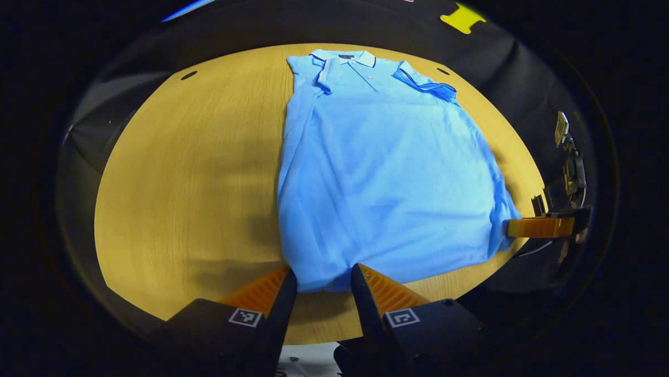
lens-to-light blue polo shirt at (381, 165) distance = 188 mm.
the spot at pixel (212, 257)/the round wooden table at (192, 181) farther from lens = The round wooden table at (192, 181).
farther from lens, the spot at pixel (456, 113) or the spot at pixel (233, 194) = The spot at pixel (456, 113).
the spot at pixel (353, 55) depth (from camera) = 355 mm.
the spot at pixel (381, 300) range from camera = 85 mm.
